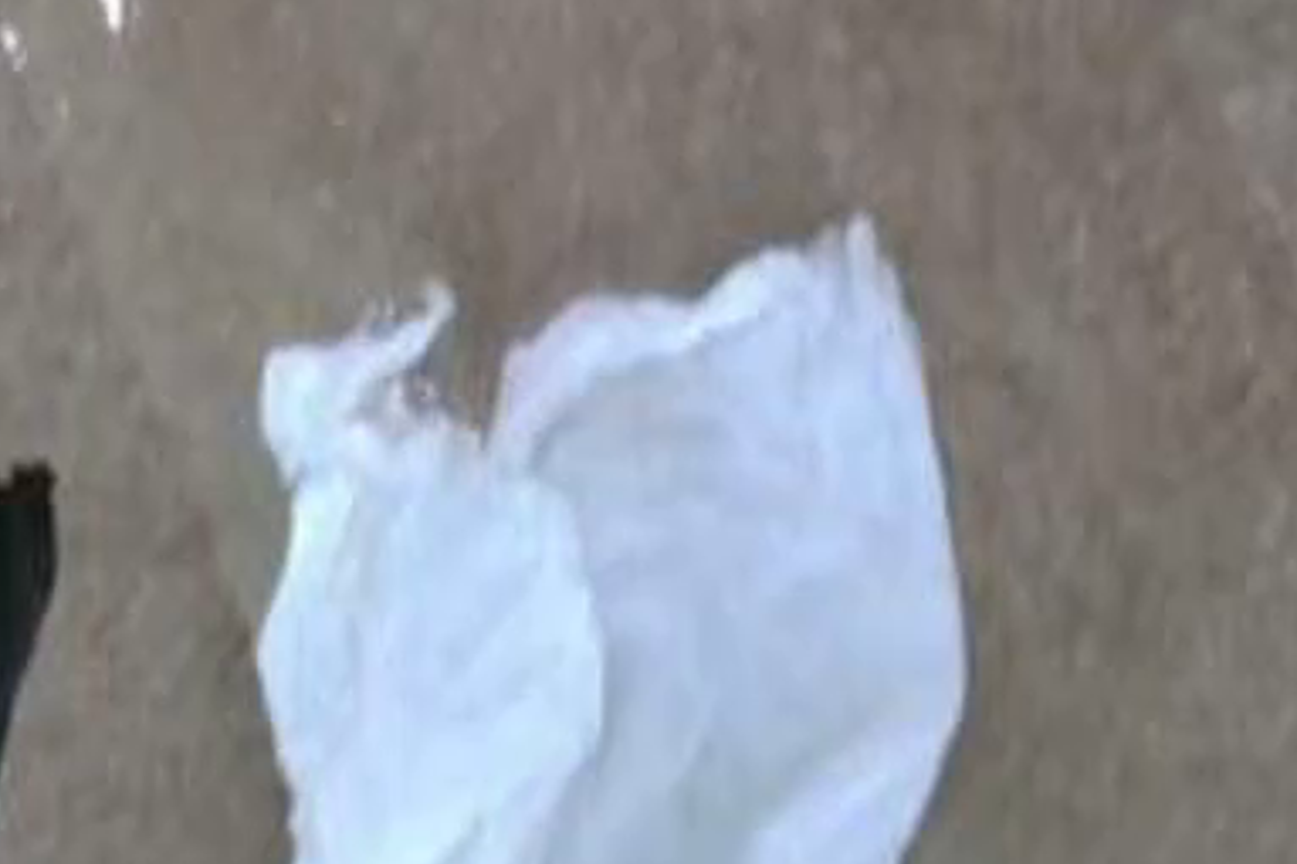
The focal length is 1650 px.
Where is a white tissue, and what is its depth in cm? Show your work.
Position in the image: (614, 662)
Endpoints: (296, 840), (913, 826)
Apparent span = √((913 - 296)² + (840 - 826)²) = 617 px
Real span ≈ 7.4 cm
Distance = focal length × real span / apparent span = 1650 × 7.4 / 617 = 19.8 cm
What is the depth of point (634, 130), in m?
0.228
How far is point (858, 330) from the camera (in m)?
0.209
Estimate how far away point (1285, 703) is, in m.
0.206
